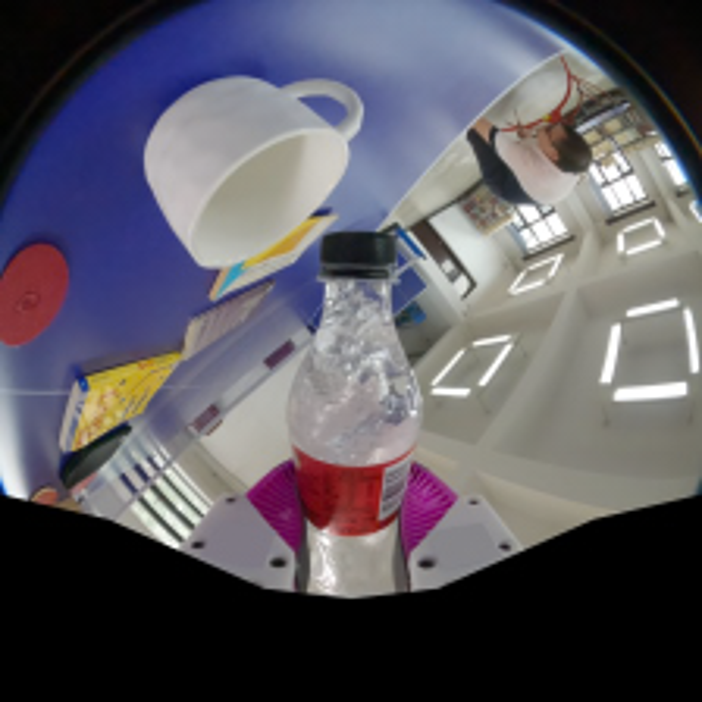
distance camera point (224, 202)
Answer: about 122 millimeters
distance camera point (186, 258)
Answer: about 241 millimeters
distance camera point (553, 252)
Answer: about 6378 millimeters
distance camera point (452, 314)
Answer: about 7549 millimeters
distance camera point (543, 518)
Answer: about 1881 millimeters
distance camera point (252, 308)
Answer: about 579 millimeters
